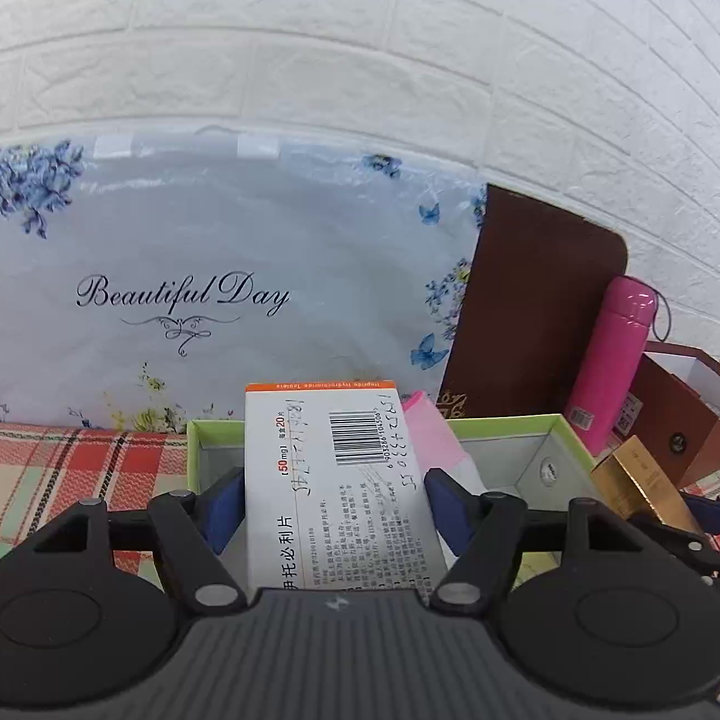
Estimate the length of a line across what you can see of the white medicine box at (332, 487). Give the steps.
Real span ≈ 6.1 cm
Edge pixels: (245, 489), (423, 486)
Span in the image = √((423 − 245)² + (489 − 486)²) = 178 px
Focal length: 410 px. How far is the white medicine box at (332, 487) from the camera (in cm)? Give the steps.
Distance = focal length × real span ÷ span in the image = 410 × 6.1 ÷ 178 = 14.1 cm
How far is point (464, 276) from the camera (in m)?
0.341
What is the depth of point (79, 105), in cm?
21.9
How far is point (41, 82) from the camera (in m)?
0.196
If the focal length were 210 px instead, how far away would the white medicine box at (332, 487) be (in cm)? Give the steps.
Distance = focal length × real span ÷ span in the image = 210 × 6.1 ÷ 178 = 7.2 cm
